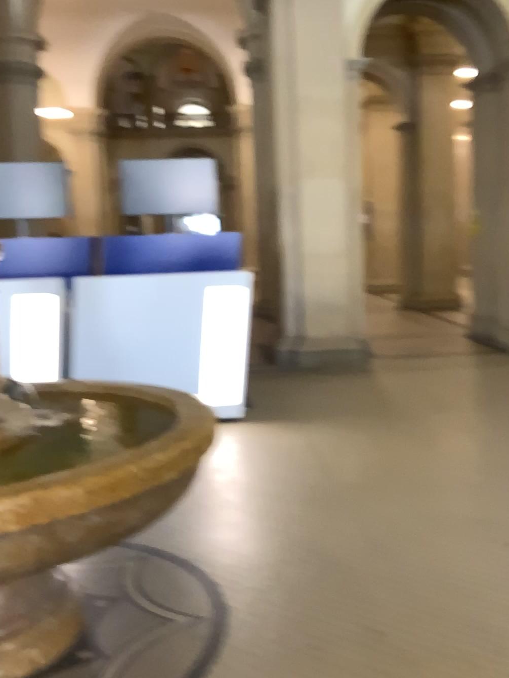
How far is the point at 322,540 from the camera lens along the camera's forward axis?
3.80 metres

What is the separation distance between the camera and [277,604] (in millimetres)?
3168

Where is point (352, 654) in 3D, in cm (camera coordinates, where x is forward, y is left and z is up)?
(277, -34, -108)

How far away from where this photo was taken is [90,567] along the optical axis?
353 cm

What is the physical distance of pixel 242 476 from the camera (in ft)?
15.8

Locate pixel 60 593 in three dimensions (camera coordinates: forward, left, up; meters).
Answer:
(3.06, 0.72, -0.94)

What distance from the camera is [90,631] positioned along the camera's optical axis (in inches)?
120

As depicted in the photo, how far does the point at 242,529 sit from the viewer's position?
3990 millimetres

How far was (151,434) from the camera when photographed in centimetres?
315

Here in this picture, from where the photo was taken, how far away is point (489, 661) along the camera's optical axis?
2.68 m

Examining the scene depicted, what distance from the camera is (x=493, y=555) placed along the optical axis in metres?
3.52
